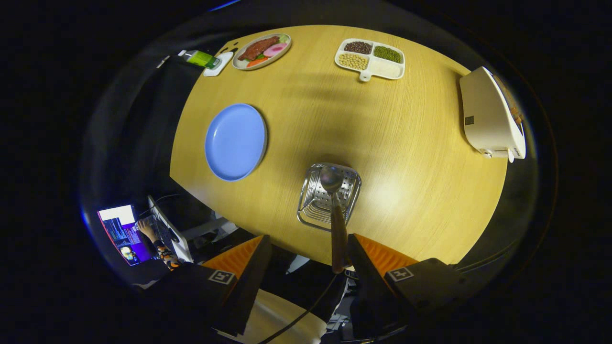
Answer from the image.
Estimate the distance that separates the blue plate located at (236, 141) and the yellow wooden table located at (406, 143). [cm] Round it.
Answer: Best guess: 38 cm.
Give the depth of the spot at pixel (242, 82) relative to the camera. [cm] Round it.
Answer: I'd estimate 34 cm.
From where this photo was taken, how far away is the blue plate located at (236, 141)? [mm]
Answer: The depth is 352 mm.
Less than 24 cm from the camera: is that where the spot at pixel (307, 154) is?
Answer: No
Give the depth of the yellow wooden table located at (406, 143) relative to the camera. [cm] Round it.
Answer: 25 cm from the camera.
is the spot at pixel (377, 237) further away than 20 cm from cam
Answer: Yes
